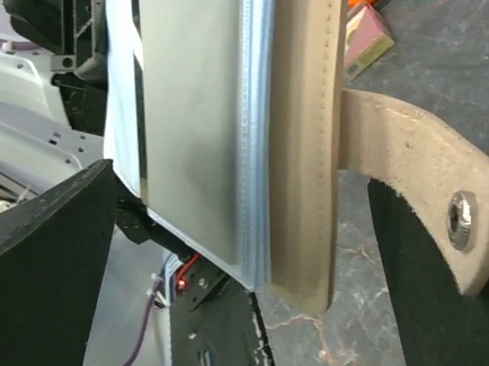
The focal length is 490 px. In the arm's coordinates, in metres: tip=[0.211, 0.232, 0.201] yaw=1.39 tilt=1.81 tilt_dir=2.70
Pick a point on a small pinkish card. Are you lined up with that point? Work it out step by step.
Small pinkish card: pixel (366, 42)
Going straight down, the gripper lands at: (242, 166)
Error right in the picture ≈ 0.006 m
Error up in the picture ≈ 0.379 m
Picture right, in the arm's axes = (cos(yaw), sin(yaw)) = (cos(1.39), sin(1.39)) = (0.180, 0.984)
Picture up, in the arm's axes = (-sin(yaw), cos(yaw)) = (-0.984, 0.180)
Move = error right × picture right + error up × picture up = 0.006 × (0.180, 0.984) + 0.379 × (-0.984, 0.180) = (-0.372, 0.074) m
New position = tip + move = (0.211, 0.232) + (-0.372, 0.074) = (-0.161, 0.306) m
Length of the move = √((-0.372)² + 0.074²) = 0.379 m
Lined up (within 0.02 m)? 0.379 ≥ 0.02, so no
